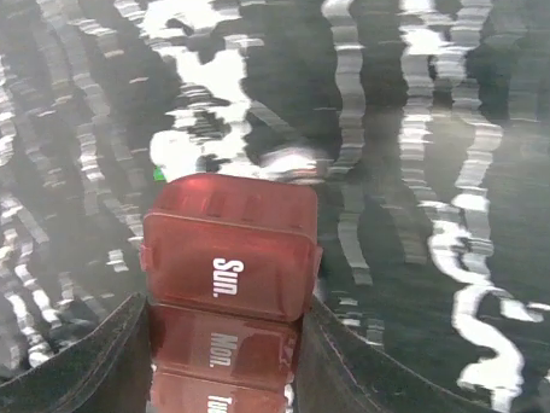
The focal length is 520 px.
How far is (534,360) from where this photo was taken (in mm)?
251

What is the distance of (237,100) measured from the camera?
0.807ft

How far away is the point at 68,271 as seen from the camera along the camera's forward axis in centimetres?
35.6

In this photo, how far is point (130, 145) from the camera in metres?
0.282

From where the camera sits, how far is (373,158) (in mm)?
235

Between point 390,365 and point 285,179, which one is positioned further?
point 285,179

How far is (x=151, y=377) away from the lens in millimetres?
133

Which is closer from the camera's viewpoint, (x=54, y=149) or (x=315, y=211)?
(x=315, y=211)

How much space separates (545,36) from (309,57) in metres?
0.086

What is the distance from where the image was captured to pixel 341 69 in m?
0.222

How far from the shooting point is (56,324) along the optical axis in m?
0.395

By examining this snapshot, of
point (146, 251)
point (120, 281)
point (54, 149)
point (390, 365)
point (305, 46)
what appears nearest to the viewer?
point (390, 365)

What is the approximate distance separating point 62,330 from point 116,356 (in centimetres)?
33.8

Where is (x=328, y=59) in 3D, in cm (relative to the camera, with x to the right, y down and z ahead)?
(2.1, -6.0, 22.2)

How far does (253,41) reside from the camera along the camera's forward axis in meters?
0.230

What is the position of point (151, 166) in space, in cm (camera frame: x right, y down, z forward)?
(-6.8, -2.2, 28.3)

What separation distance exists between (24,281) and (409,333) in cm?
28.4

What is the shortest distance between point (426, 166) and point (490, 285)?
0.210ft

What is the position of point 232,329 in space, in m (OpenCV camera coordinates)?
(-0.011, 0.030, 0.128)

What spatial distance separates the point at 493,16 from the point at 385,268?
119 mm

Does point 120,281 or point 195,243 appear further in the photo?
point 120,281

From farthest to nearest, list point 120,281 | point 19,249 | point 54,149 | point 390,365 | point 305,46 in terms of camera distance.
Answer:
point 19,249 > point 120,281 > point 54,149 > point 305,46 > point 390,365

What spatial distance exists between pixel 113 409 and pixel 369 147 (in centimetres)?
17.0
